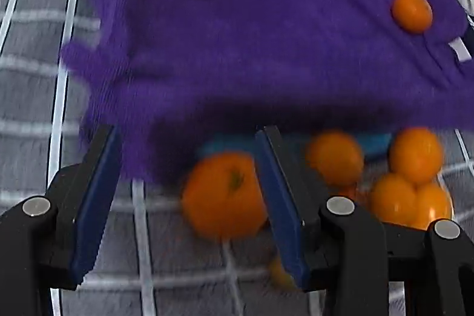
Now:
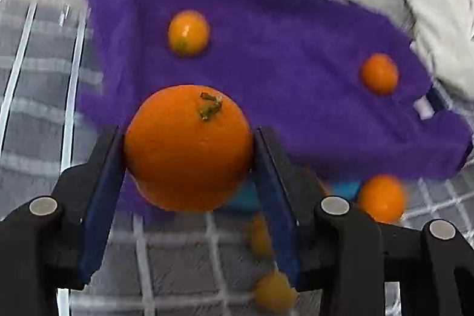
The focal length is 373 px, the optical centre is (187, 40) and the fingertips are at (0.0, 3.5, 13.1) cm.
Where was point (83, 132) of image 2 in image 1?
[77, 85]
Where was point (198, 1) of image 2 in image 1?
out of view
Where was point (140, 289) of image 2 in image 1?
[137, 265]
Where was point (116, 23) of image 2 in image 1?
out of view
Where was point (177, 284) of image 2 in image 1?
[180, 258]
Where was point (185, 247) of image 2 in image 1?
[190, 213]
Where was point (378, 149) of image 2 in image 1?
[412, 96]
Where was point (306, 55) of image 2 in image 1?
out of view
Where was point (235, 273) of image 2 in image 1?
[245, 244]
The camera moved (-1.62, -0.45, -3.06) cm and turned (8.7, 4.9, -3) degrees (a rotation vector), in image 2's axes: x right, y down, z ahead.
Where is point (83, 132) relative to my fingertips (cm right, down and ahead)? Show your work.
In image 1: (77, 85)
Lens distortion: small
Without the rotation = (77, 85) rotated by (-8.7, -4.9, 3) degrees = (33, 139)
Shift in x = 33 - 83 = -50 px
Pixels from centre = 33 - 187 = -154 px
Depth = (focal length × move right - pixels from centre × move ahead) / shift = (373 × (-1.62) - (-154) × (-3.06)) / (-50) = (-604.26 - 471.24) / (-50) = -1075.5 / (-50) = 21.5 cm
Right of the camera ≈ -6.3 cm
Down from the camera ≈ 5.6 cm
From the fingertips = (right, down, depth) - fingertips = (-6.3, 5.6, 21.5) - (0.0, 3.5, 13.1) = (-6.3, 2.1, 8.4) cm
Between the fingers? no
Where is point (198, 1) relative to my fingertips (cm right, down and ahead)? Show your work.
In image 1: out of view, so can't triangulate
Depth by eye ≈ 35.6 cm
Right of the camera = (x - centre x) × depth / focal length = (198 - 187) × 35.6 / 373 = 1.0 cm
Down from the camera = (y - centre y) × depth / focal length = (1 - 40) × 35.6 / 373 = -3.7 cm
From the fingertips = (right, down, depth) - fingertips = (1.0, -3.7, 35.6) - (0.0, 3.5, 13.1) = (1.0, -7.2, 22.5) cm
Between the fingers? no
